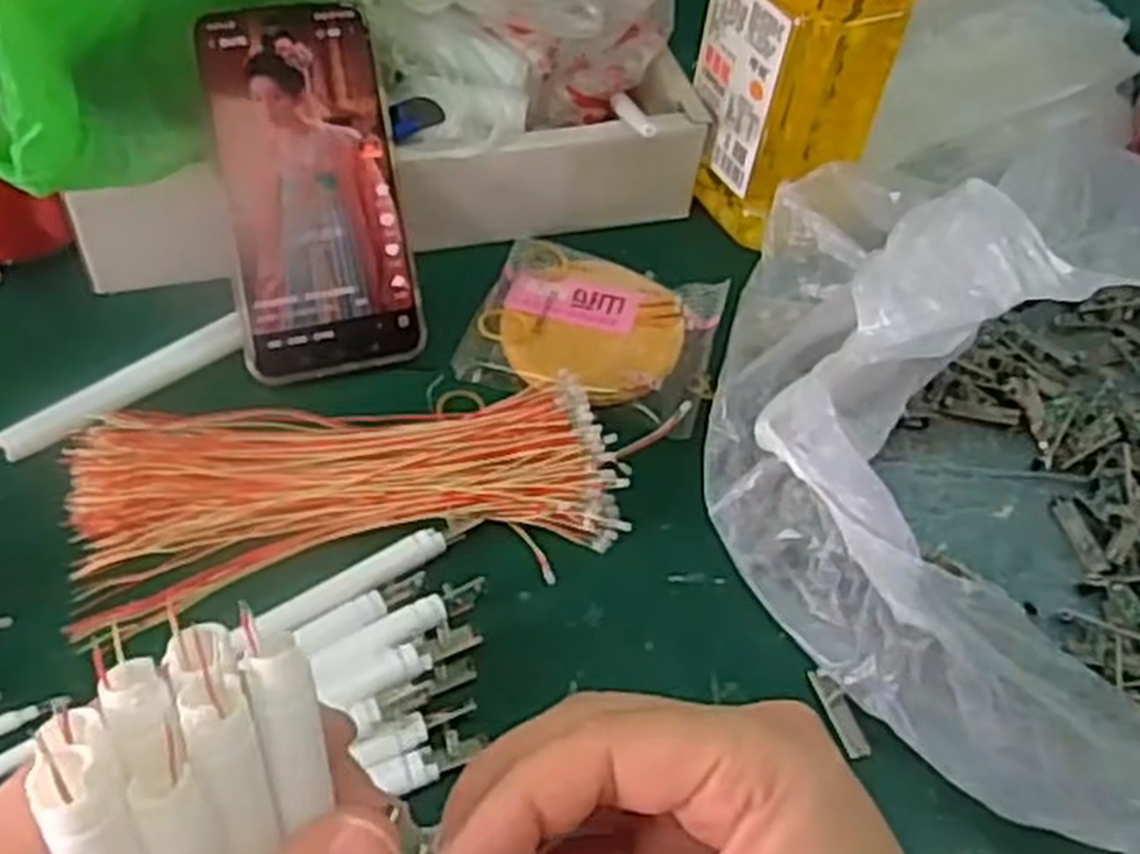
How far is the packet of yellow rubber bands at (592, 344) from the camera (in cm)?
47.3
